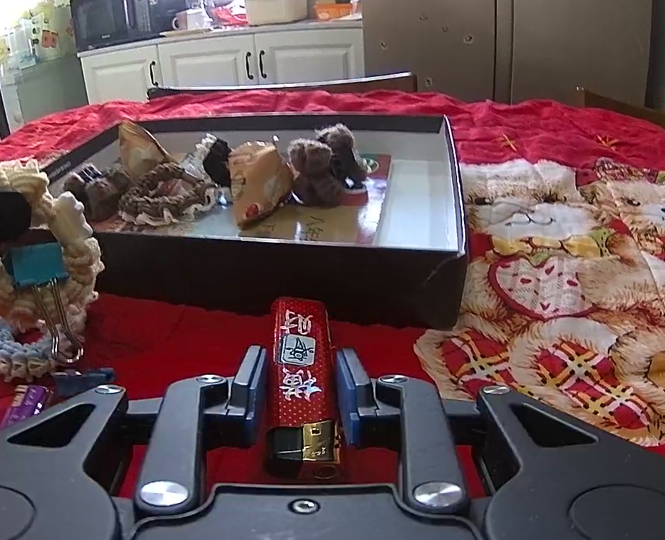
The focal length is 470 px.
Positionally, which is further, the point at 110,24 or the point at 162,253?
the point at 110,24

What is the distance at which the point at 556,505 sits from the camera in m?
0.052

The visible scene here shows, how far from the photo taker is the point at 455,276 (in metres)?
0.194

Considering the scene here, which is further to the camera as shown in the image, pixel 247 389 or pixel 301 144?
pixel 301 144

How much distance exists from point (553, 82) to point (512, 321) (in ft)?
4.177

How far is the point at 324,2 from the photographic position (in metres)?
1.648

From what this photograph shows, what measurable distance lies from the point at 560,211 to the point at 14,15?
227.0 centimetres

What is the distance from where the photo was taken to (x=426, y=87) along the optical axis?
1293mm

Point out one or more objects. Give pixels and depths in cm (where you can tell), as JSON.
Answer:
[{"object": "black tray", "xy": [454, 201]}, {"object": "teal binder clip", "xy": [34, 261], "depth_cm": 15.5}, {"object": "red lighter", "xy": [300, 358], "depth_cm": 13.8}, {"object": "cream braided ring", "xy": [56, 226]}]

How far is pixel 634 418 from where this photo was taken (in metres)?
0.153

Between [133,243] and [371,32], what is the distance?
124.8 cm

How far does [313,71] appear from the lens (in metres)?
1.672

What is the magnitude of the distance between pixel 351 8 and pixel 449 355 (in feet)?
5.824

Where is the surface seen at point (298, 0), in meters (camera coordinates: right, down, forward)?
(-0.124, -1.098, 1.675)

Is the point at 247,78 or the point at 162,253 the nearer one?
the point at 162,253

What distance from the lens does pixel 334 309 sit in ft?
0.710

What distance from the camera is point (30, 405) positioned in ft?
0.538

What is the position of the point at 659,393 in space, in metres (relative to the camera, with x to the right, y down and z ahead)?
(0.142, 0.055, 0.161)
